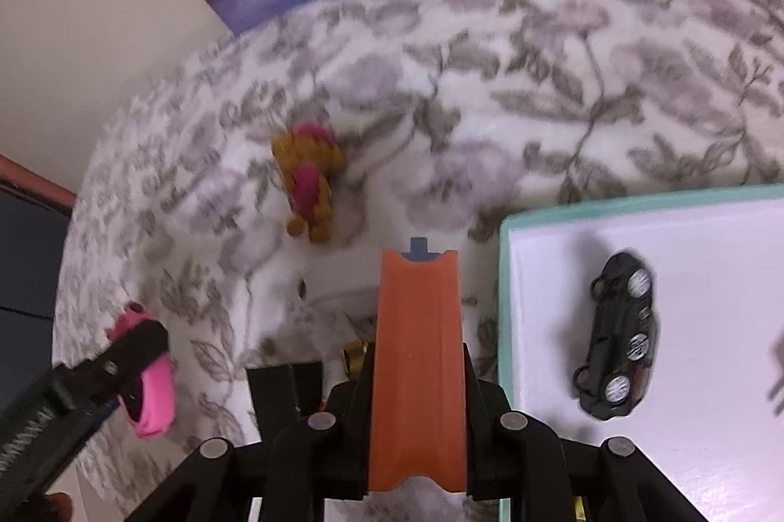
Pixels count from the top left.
Q: To place the orange block at (420, 399) at the black toy car, which direction across the image would it travel, left or right?
A: Right
Q: Is the orange block at (420, 399) narrow enough to fit in the gripper, which opens to 1 centimetre?
A: No
